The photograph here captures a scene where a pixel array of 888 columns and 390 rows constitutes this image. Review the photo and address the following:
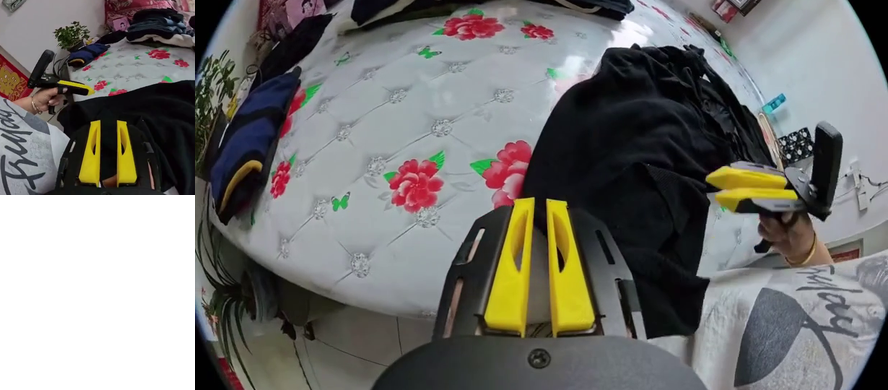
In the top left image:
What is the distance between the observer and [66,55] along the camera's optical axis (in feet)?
4.813

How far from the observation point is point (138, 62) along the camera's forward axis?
20.90 inches

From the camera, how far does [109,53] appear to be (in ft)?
2.671

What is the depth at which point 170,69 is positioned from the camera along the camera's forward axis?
1.245 feet

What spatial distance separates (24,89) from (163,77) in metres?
2.291

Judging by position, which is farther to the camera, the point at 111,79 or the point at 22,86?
the point at 22,86

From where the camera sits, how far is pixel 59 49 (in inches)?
55.20

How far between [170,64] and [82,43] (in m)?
1.023

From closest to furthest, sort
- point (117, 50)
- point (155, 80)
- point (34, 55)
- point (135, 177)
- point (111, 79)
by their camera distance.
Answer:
point (135, 177), point (155, 80), point (111, 79), point (117, 50), point (34, 55)

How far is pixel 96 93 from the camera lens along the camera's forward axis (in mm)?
504

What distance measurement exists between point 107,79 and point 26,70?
5.987ft

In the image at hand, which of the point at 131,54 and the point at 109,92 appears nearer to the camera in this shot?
the point at 109,92

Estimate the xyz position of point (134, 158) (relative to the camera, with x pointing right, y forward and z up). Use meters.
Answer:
(0.030, 0.059, -0.047)

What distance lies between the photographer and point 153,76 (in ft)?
1.316

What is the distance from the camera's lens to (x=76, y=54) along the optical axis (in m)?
0.881

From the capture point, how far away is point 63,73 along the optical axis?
1.608 meters

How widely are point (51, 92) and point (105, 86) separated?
1.005 ft

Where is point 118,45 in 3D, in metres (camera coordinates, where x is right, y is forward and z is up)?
(0.199, 0.884, 0.536)

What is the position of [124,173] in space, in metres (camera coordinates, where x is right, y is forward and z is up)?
(0.019, 0.048, -0.052)

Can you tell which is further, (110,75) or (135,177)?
(110,75)

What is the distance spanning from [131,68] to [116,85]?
15.1 centimetres

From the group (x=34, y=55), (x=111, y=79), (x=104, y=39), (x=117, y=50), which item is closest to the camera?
(x=111, y=79)

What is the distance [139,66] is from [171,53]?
25.0 centimetres
